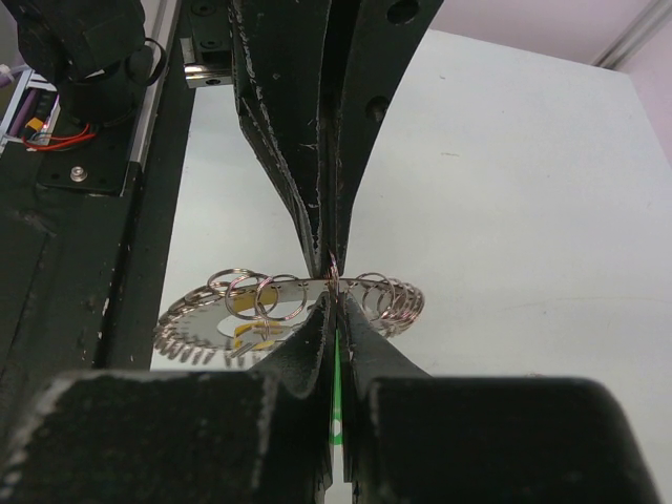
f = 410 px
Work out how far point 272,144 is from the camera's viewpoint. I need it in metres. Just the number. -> 0.133
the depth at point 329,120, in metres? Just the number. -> 0.129
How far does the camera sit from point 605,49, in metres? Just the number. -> 0.729
